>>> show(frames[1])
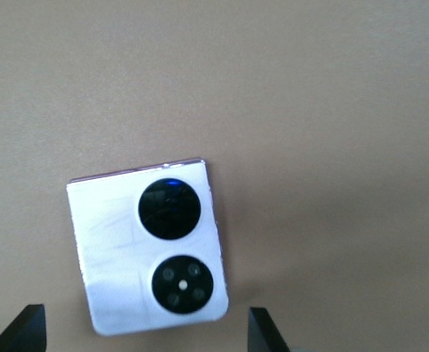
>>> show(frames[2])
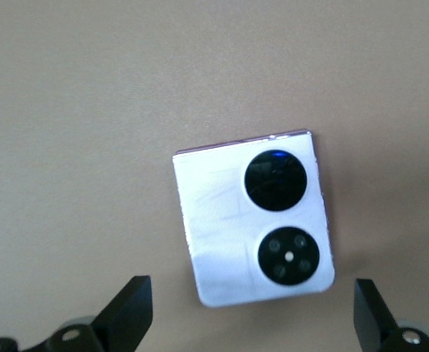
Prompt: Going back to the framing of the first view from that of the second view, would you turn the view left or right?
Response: right

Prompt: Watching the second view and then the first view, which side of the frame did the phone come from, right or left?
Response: right

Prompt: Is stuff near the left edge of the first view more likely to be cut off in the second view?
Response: no

